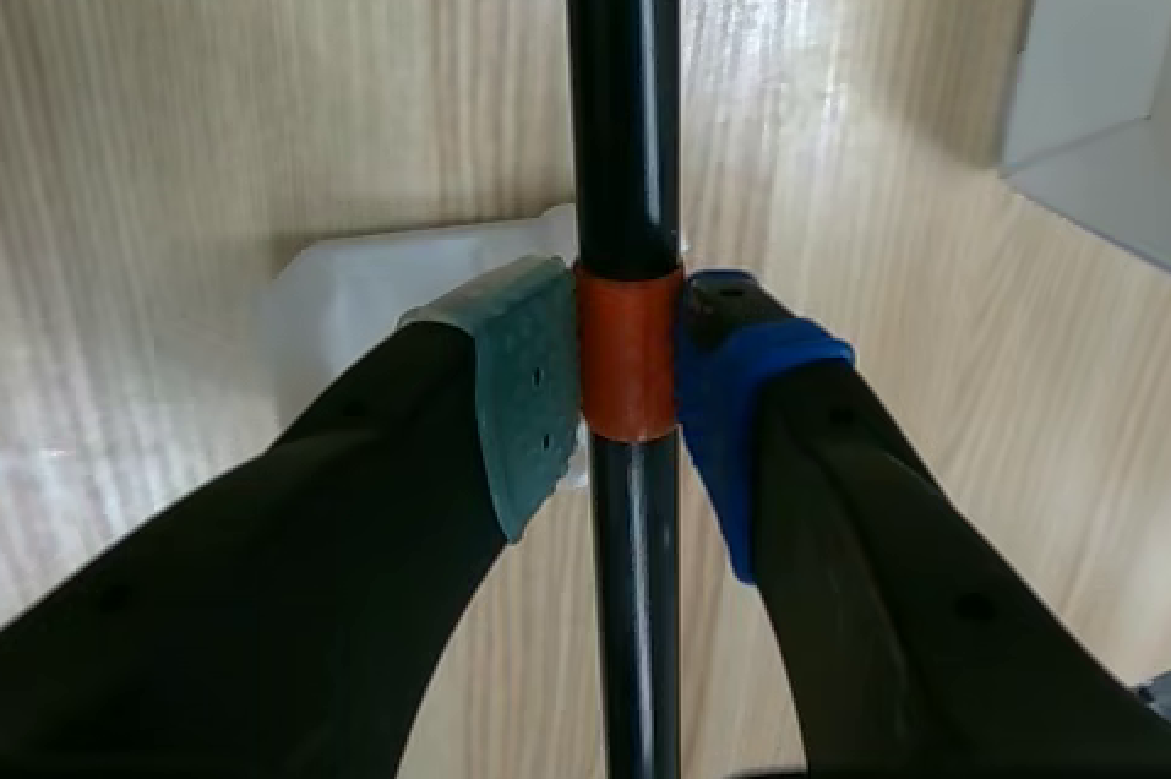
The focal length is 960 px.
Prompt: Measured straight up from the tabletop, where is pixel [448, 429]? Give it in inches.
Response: 4.6 inches

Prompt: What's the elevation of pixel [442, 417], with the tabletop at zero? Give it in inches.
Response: 4.6 inches

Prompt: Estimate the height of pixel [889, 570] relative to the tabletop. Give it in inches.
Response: 5.9 inches

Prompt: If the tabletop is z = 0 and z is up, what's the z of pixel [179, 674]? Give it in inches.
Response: 5.5 inches

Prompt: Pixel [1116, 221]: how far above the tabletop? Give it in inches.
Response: 1.7 inches

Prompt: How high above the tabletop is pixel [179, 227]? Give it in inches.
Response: 0.0 inches

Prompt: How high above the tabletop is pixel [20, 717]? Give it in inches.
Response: 5.6 inches

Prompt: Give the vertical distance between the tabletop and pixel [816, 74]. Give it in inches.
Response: 0.0 inches

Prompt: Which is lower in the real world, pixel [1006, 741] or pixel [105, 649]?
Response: pixel [105, 649]

